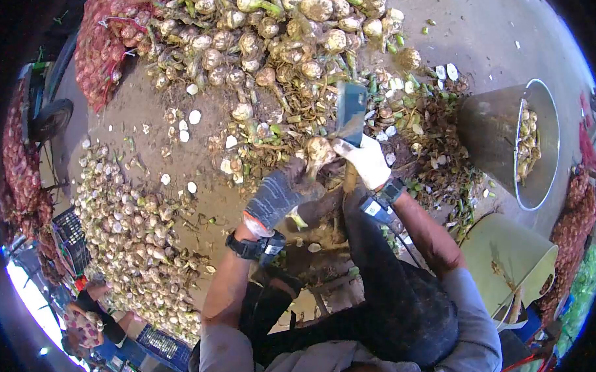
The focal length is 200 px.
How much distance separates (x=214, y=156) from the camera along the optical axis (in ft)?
1.879

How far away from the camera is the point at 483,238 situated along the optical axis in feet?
1.540

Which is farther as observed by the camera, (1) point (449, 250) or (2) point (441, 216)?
(2) point (441, 216)

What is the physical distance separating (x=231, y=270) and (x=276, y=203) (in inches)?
5.70

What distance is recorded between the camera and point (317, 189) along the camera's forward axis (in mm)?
326

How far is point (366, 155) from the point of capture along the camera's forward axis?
354mm

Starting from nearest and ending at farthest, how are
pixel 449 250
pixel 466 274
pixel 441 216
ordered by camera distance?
1. pixel 466 274
2. pixel 449 250
3. pixel 441 216

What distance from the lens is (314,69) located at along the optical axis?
0.376 m

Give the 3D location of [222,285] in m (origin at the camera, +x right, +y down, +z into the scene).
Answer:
(-0.137, 0.175, 0.311)

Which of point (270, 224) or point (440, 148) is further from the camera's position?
point (440, 148)

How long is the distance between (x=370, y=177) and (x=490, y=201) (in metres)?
0.666

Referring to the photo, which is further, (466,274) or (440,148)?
(440,148)

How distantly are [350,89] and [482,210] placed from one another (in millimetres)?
742

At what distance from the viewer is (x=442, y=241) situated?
1.000ft

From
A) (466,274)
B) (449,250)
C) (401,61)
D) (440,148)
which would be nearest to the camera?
(466,274)

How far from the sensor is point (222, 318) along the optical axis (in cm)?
29.8

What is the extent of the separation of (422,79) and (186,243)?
3.329 ft

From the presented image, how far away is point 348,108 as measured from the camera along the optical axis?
323 millimetres

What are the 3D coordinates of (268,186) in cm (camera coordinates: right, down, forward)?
(-4.8, 0.1, 32.9)

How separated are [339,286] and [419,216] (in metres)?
0.478

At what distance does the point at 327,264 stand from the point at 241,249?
0.441 meters

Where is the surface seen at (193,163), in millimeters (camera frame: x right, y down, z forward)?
(-338, -75, 586)

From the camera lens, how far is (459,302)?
20.7 cm
